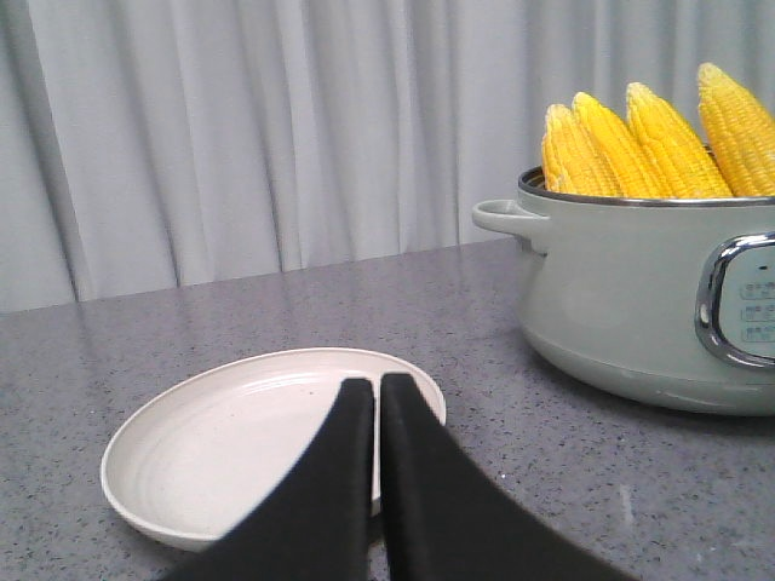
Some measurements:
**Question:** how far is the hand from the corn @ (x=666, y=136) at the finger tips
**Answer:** 44.0 centimetres

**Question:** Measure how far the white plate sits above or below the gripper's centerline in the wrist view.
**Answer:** down: 17.2 centimetres

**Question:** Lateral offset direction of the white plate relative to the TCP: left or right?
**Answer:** left

